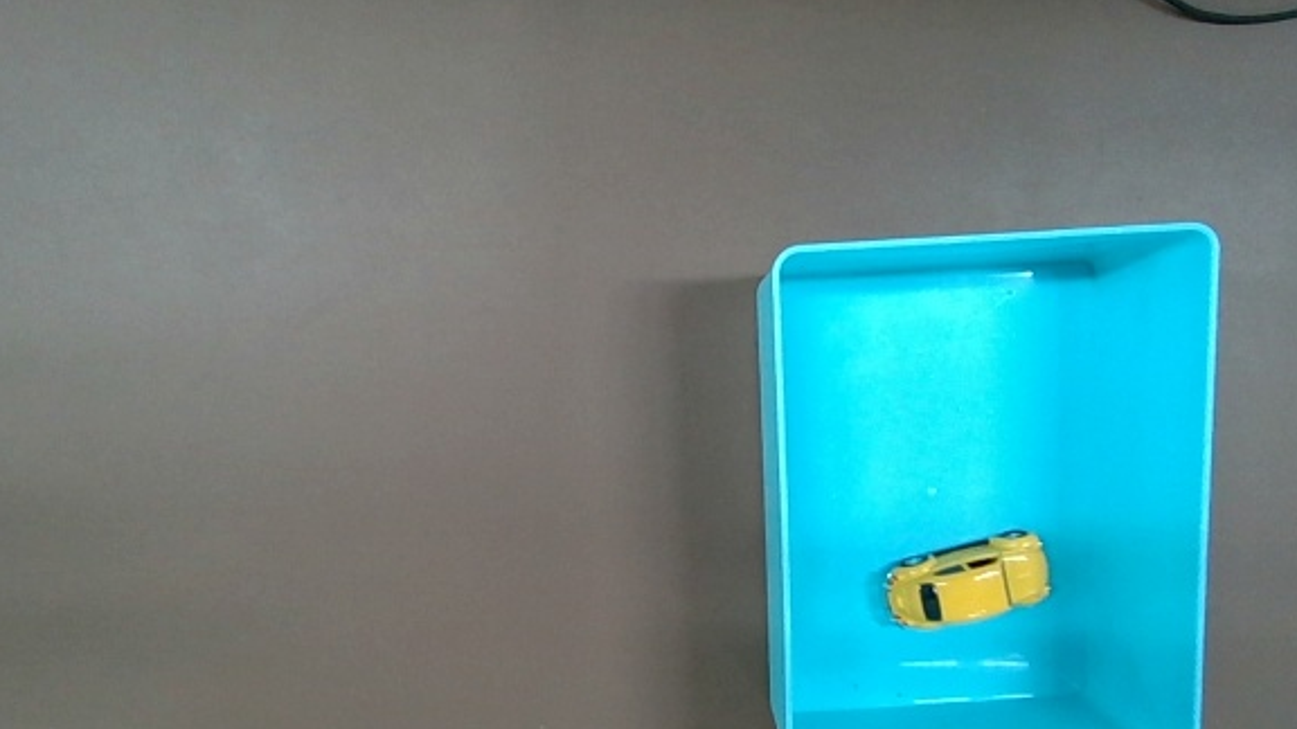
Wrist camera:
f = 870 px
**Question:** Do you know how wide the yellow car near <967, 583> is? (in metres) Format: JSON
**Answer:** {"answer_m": 0.050}

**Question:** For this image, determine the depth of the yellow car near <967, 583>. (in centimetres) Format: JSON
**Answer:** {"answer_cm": 55.6}

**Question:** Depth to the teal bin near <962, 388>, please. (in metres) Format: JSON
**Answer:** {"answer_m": 0.575}

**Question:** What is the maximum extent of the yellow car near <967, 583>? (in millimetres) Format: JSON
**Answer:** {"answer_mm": 102}

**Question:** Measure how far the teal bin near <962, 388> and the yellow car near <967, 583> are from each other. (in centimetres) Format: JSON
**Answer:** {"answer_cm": 12.8}

